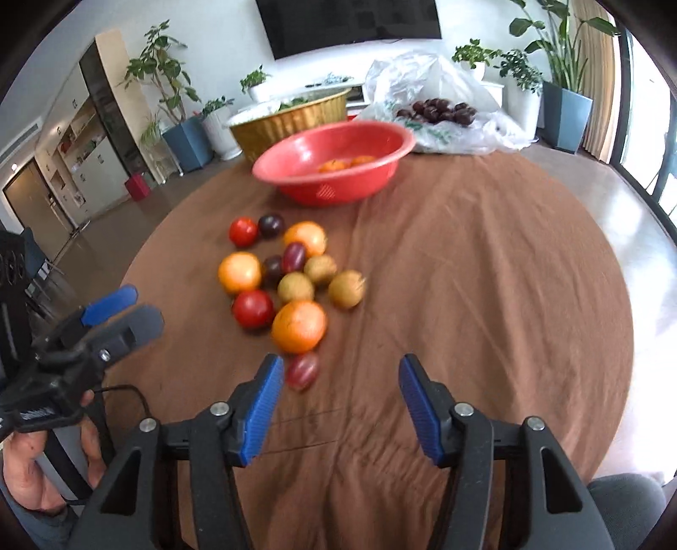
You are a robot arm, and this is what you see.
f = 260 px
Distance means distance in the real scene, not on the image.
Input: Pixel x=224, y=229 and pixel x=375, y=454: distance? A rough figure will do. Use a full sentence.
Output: Pixel x=224, y=229 and pixel x=375, y=454 sit about 30cm from each other.
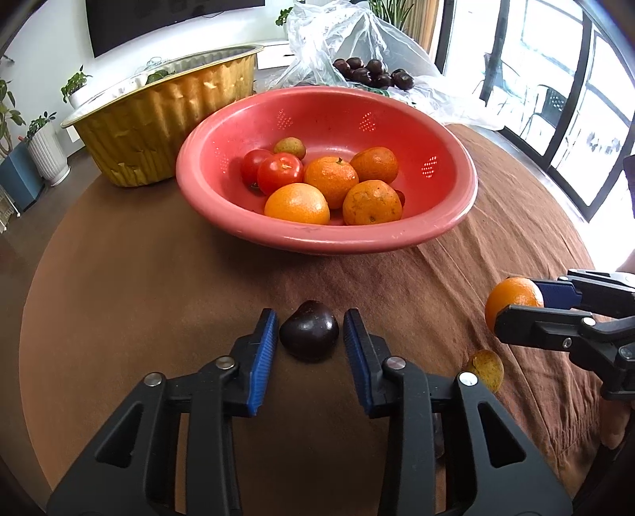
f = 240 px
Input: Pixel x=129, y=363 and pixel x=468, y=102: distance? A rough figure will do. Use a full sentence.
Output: Pixel x=129, y=363 and pixel x=468, y=102 sit about 40cm from each other.
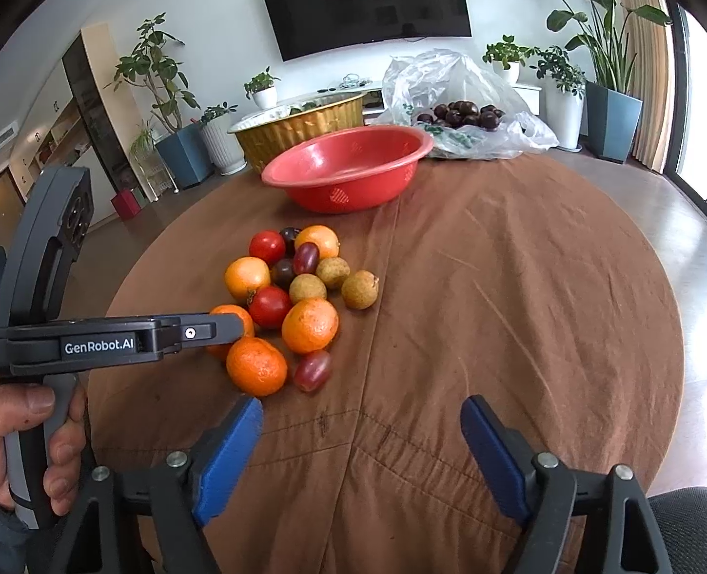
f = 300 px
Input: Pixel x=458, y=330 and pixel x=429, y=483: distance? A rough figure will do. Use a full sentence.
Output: Pixel x=458, y=330 and pixel x=429, y=483 sit about 10cm from each other.
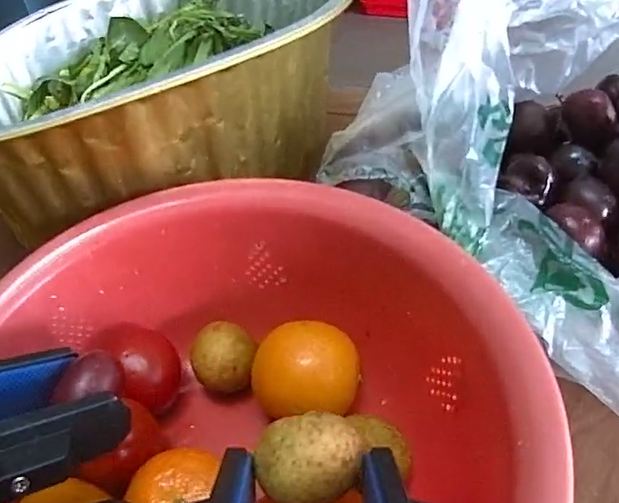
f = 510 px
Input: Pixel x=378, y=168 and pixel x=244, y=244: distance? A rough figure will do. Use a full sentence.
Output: Pixel x=378, y=168 and pixel x=244, y=244 sit about 7cm from each other.
